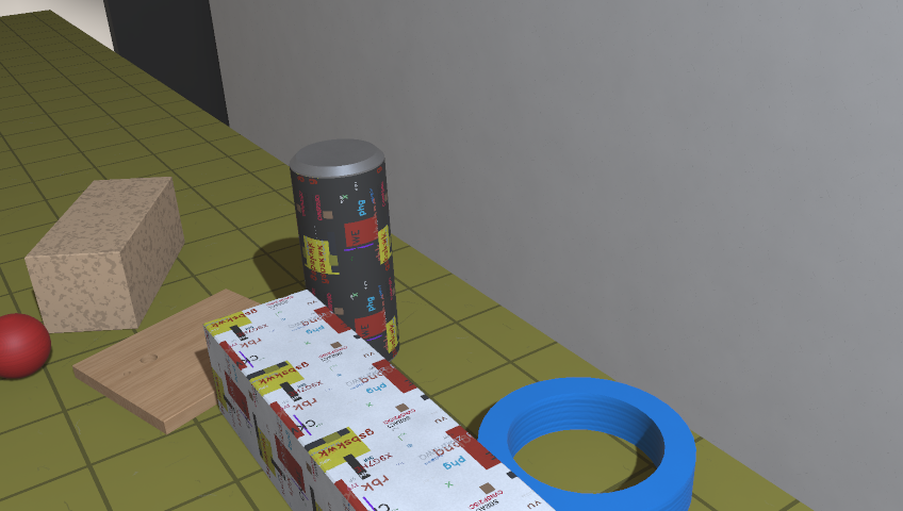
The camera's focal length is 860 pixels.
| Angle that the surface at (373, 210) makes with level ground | 90 deg |
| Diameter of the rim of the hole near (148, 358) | 10 millimetres |
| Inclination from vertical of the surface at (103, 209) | 90 deg |
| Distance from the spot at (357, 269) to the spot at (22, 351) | 210 millimetres |
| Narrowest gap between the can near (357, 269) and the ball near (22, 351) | 162 millimetres |
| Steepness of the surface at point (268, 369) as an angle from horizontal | 0 deg |
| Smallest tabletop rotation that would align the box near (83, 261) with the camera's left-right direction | 88 deg |
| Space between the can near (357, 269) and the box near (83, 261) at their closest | 130 millimetres |
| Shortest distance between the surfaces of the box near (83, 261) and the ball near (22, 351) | 26 millimetres |
